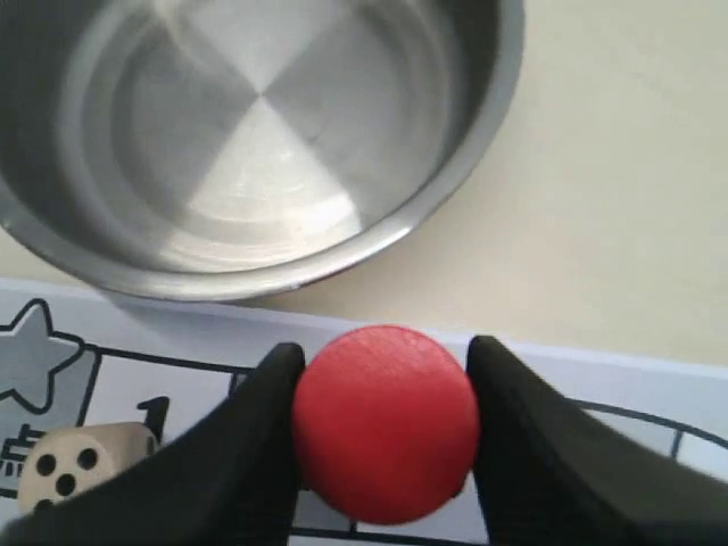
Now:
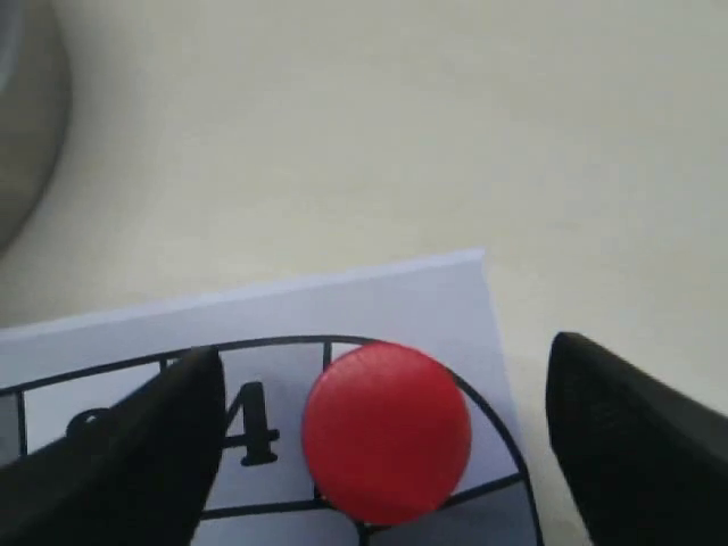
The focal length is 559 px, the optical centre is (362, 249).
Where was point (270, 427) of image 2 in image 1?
hidden
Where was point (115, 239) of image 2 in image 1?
[481, 269]
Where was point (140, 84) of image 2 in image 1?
[525, 131]
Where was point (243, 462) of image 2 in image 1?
hidden
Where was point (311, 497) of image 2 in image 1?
out of view
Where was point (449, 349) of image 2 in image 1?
out of view
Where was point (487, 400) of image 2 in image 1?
out of view
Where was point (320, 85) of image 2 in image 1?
[702, 180]
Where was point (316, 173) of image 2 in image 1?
[688, 264]
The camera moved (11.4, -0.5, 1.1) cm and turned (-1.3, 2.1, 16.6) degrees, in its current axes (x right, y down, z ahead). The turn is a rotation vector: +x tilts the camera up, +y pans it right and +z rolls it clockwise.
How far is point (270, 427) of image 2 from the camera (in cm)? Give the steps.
In image 1: hidden, so can't triangulate
Depth by eye ≈ 16.5 cm
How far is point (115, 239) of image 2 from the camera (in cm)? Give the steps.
In image 1: (481, 269)
Lens distortion: small
Corrected for the turn = (481, 269) rotated by (1.3, -2.1, -16.6) degrees = (459, 225)
Parallax in x = 459 - 115 = 344 px
Pixels from centre = 459 - 362 = 97 px
Depth = (focal length × move right - pixels from centre × move ahead) / parallax = (559 × 11.4 - 97 × 1.1) / 344 = (6372.6 - 106.7) / 344 = 6265.9 / 344 = 18.2 cm
